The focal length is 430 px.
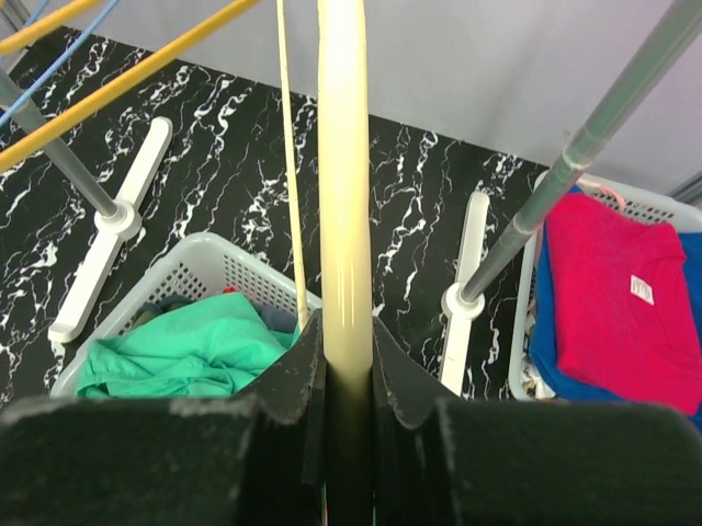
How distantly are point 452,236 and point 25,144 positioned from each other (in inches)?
21.50

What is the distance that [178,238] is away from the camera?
0.644 meters

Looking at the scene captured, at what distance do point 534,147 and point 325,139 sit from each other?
2.364ft

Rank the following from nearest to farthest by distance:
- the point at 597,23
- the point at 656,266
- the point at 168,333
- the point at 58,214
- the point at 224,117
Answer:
1. the point at 168,333
2. the point at 597,23
3. the point at 656,266
4. the point at 58,214
5. the point at 224,117

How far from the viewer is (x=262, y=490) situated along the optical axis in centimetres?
4.9

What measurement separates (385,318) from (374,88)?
0.378 meters

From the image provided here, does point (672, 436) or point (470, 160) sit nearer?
point (672, 436)

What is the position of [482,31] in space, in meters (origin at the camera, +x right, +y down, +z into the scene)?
(0.167, -0.312, 0.561)

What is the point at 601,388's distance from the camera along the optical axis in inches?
19.62

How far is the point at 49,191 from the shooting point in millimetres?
656

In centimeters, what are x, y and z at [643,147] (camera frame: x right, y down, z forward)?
(44.5, -18.6, 65.7)

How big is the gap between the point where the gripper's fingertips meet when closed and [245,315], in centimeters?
34.5

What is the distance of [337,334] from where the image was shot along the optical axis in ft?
0.304

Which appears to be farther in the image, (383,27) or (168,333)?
(383,27)

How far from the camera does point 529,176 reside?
739mm

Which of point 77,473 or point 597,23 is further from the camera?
point 597,23

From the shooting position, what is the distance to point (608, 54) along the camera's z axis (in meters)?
0.540

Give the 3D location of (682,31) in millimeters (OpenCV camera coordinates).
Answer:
(161, -117, 210)

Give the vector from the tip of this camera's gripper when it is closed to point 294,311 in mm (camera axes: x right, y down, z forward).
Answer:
(-76, 37, 401)

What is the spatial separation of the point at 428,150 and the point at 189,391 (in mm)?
540

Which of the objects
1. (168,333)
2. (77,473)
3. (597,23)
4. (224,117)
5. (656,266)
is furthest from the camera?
(224,117)

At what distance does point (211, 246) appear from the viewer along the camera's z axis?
539 mm

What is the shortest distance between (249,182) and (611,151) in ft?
1.912

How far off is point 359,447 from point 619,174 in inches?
31.35

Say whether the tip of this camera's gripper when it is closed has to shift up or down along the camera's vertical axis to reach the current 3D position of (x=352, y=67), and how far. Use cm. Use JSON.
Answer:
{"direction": "up", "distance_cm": 6.5}

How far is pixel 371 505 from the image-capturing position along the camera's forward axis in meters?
0.094

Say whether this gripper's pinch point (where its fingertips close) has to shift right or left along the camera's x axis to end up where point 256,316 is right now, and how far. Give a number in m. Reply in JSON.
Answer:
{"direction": "left", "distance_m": 0.109}
